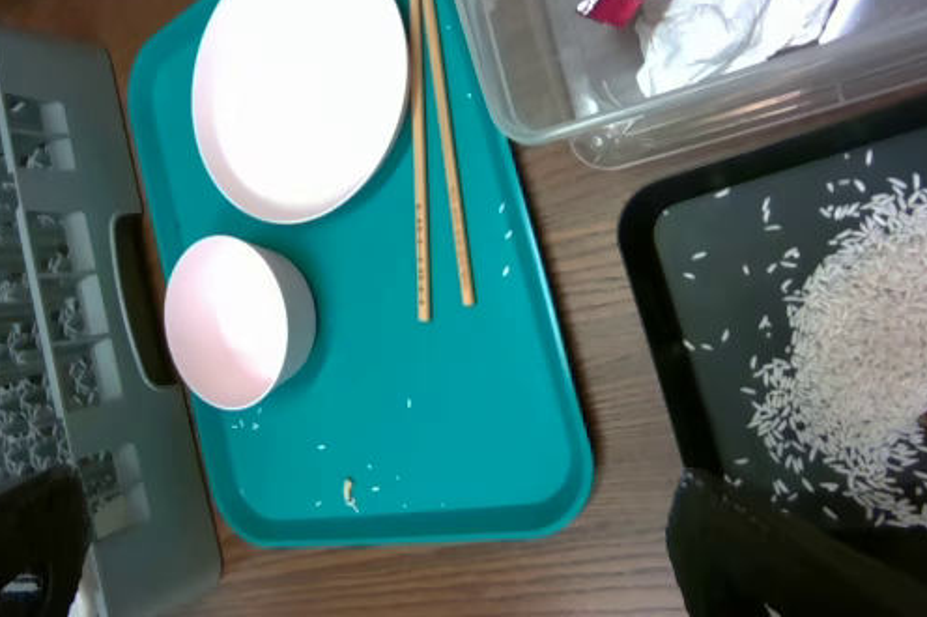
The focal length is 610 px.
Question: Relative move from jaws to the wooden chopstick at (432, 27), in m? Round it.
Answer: right 0.03 m, up 0.06 m, forward 0.33 m

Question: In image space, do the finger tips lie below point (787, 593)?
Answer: no

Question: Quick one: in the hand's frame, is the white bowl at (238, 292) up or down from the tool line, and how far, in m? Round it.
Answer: down 0.13 m

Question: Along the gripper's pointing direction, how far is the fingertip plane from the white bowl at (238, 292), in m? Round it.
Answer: around 0.34 m

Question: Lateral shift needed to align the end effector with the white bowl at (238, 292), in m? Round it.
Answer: left 0.11 m

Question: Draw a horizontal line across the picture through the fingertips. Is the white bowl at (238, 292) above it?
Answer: yes

